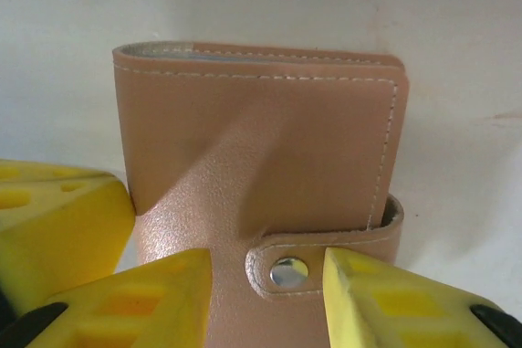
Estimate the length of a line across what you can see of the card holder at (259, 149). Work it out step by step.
Actual size ≈ 7.3 cm
Edge pixels: (133, 199), (395, 199)
Size in the image = 395 − 133 = 262 px
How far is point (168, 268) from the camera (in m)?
0.08
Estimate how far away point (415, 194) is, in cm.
11.1
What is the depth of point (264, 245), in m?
0.09
